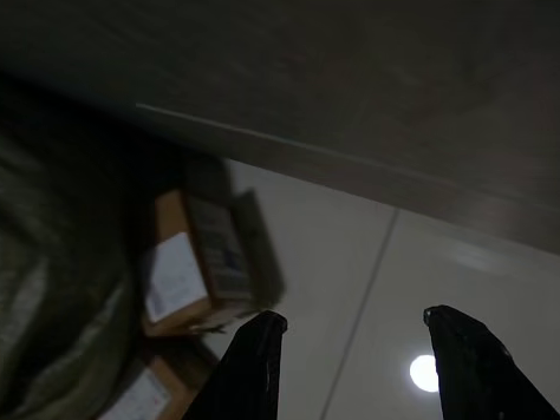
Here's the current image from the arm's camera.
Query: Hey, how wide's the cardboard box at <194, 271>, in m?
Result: 0.151 m
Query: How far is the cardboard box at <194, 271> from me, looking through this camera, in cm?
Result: 65.4 cm
